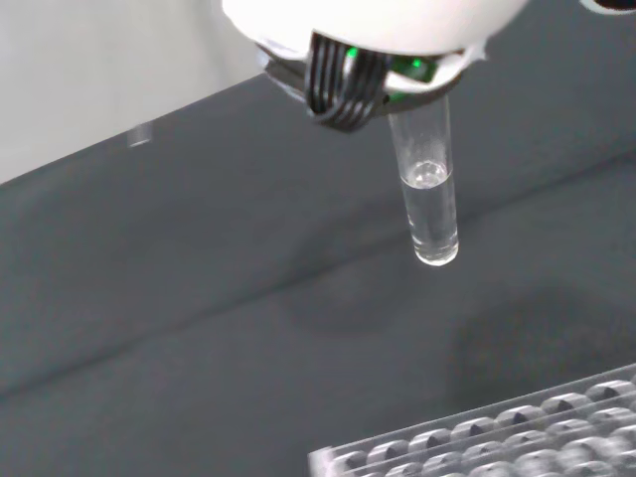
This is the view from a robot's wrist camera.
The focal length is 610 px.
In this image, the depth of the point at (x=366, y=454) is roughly 36 cm.
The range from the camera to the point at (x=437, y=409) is 42 cm.
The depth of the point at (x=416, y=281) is 49 cm.
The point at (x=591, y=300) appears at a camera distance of 43 cm.
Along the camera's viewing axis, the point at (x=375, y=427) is 42 cm out.
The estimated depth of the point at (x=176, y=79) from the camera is 97 cm.
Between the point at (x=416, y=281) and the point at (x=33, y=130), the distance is 69 cm.
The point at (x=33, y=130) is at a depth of 91 cm.
